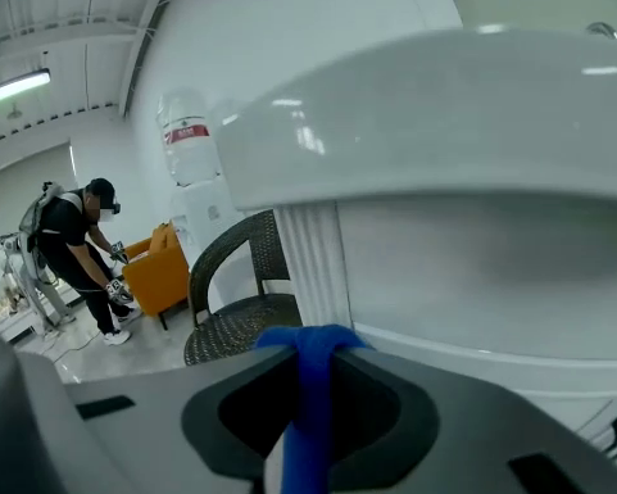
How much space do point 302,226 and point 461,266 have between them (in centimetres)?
9.5

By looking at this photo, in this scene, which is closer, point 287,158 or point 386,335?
point 287,158

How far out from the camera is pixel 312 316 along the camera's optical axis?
16.3 cm

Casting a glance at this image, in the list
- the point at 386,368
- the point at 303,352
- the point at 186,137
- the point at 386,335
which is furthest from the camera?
the point at 186,137

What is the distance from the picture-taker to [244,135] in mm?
83

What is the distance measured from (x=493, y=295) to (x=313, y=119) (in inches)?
4.55

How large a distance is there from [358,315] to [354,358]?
0.160 ft

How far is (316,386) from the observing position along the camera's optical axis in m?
0.094

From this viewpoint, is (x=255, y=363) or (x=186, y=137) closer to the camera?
(x=255, y=363)

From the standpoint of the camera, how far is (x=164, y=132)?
74.9cm

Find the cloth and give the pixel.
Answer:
(311,429)

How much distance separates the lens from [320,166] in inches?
2.73

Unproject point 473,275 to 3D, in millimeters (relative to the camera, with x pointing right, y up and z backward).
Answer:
(81, -13, -76)

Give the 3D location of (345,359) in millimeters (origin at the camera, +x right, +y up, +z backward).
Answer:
(18, -55, -85)

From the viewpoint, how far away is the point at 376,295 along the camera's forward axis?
0.116 metres

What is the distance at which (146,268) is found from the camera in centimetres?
128.8

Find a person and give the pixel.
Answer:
(72,247)

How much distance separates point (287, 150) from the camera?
0.243 ft

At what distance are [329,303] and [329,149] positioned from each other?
0.366 feet
